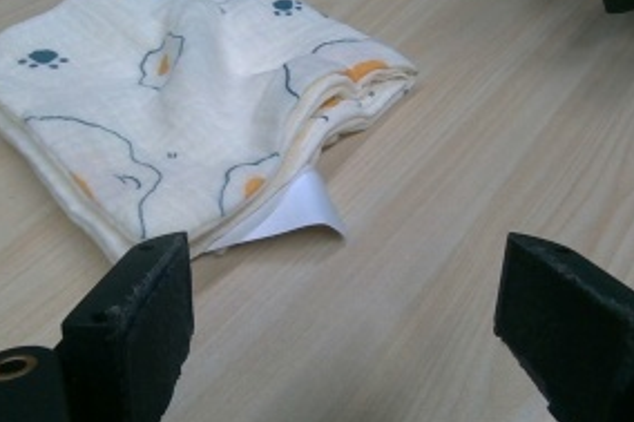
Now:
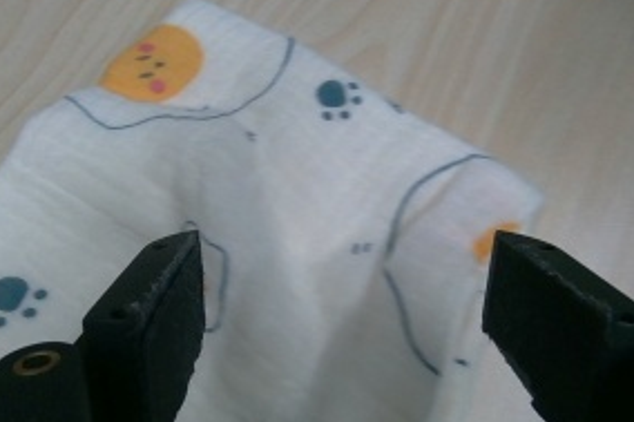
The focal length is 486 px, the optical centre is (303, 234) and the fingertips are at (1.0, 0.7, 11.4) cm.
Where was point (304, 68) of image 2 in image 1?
out of view
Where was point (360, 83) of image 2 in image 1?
[303, 2]
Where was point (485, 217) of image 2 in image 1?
[364, 58]
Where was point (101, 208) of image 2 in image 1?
[117, 26]
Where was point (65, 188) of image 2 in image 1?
[98, 14]
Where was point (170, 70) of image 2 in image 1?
out of view
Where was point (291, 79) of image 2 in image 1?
out of view
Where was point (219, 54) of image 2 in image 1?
out of view
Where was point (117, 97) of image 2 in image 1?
out of view
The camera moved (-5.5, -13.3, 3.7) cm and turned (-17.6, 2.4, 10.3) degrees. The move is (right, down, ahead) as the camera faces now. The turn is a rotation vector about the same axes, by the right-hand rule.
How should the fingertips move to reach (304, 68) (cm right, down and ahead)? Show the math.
Same point in image 1: out of view, so can't triangulate
Depth by eye: about 16.2 cm
Right of the camera = (x - centre x) * depth / focal length = (304 - 303) * 16.2 / 486 = 0.0 cm
Down from the camera = (y - centre y) * depth / focal length = (68 - 234) * 16.2 / 486 = -5.5 cm
Offset = (right, down, depth) - fingertips = (0.0, -5.5, 16.2) - (1.0, 0.7, 11.4) = (-1.0, -6.2, 4.8) cm
If I closed now, would that point be between the fingertips? no
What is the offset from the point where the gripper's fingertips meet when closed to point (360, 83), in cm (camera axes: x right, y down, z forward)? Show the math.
Same point in image 1: (303, 2)
Lens distortion: small
With the camera's turn undone = (303, 2) rotated by (17.6, -2.4, -10.3) degrees = (213, -214)
Shift in y = -214 - 83 = -297 px
Pixels from centre = -214 - 234 = -448 px
Depth = (focal length * move down - pixels from centre * move ahead) / shift = (486 * (-13.3) - (-448) * 3.7) / (-297) = (-6463.8 - (-1657.6)) / (-297) = -4806.2 / (-297) = 16.2 cm
Right of the camera = (x - centre x) * depth / focal length = (360 - 303) * 16.2 / 486 = 1.9 cm
Down from the camera = (y - centre y) * depth / focal length = (83 - 234) * 16.2 / 486 = -5.0 cm
Offset = (right, down, depth) - fingertips = (1.9, -5.0, 16.2) - (1.0, 0.7, 11.4) = (0.9, -5.7, 4.8) cm
If I closed now, would that point be between the fingertips? no
